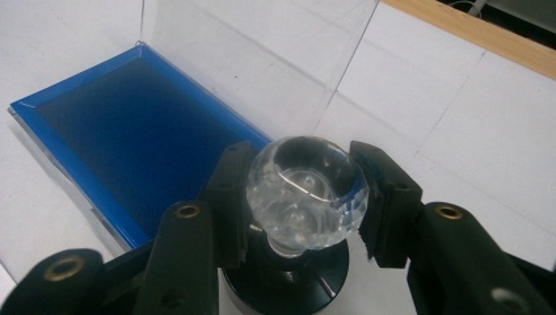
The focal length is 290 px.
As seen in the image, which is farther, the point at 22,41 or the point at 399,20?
the point at 399,20

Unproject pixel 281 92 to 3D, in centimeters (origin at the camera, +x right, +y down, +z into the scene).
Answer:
(0.3, -4.5, 20.1)

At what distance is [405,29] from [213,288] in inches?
11.17

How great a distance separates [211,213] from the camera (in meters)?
0.07

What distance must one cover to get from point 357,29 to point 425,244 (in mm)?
90

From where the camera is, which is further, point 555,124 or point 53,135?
point 555,124

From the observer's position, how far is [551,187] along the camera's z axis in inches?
6.85

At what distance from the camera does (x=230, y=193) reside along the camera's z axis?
74 millimetres

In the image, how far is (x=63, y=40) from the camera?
0.21m

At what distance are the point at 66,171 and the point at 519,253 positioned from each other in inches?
9.23

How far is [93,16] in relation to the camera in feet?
0.76

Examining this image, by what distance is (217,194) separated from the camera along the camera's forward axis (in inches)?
2.93

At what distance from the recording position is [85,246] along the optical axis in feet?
0.43

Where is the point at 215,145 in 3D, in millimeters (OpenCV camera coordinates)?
(-33, -7, 153)

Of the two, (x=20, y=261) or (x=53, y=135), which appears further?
(x=53, y=135)

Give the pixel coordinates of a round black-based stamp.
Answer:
[304, 190]

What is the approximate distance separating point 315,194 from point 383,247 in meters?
0.02

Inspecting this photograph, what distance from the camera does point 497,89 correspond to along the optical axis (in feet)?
0.73
